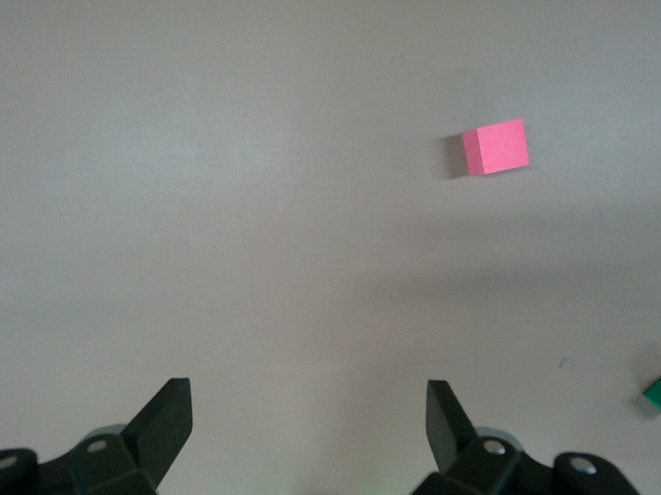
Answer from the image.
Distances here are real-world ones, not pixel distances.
straight-line distance the spot at (537, 211) to the spot at (184, 190) - 0.517 m
Euclidean distance the spot at (344, 208) to the spot at (399, 65) - 0.211 m
camera-to-spot at (399, 65) distance - 0.549 m
measured depth of the spot at (344, 208) - 0.585 m
camera depth of the spot at (367, 278) - 0.603 m
